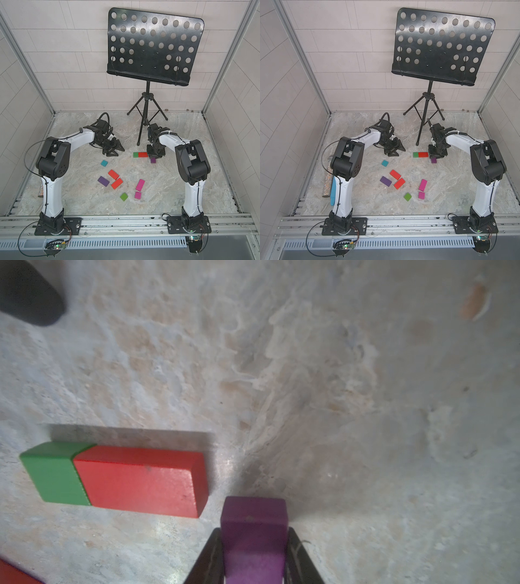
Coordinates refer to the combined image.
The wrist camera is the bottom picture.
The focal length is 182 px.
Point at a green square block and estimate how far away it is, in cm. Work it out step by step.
Position in the image: (54, 475)
Endpoints: (53, 502), (57, 442)
Size in the image = √((57 − 53)² + (502 − 442)²) = 60 px
Physical size ≈ 3.2 cm
Depth = focal length × physical size / size in the image = 182 × 3.2 / 60 = 9.7 cm
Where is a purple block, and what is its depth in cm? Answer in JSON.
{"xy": [253, 511], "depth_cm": 8.8}
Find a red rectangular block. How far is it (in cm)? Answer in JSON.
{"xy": [140, 481], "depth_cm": 8.9}
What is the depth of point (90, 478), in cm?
9.4
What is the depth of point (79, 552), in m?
0.149
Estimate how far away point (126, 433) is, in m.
0.100
